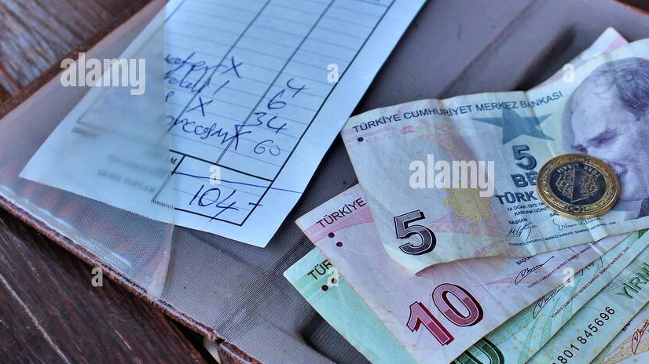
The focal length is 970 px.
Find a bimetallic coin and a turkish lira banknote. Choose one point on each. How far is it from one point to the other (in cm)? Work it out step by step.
Bimetallic coin: pixel (577, 186), depth ~ 29.7 cm
Turkish lira banknote: pixel (516, 132), depth ~ 31.0 cm
Offset in the image plane ~ 2.5 cm
Depth offset = 31.0 - 29.7 = 1.3 cm
Straight-line distance = sqrt(offset in the image plane**2 + depth offset**2) = sqrt(2.5**2 + 1.3**2) = 2.8 cm
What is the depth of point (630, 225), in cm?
28.9
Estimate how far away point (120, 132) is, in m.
0.308
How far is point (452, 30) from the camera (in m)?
0.339
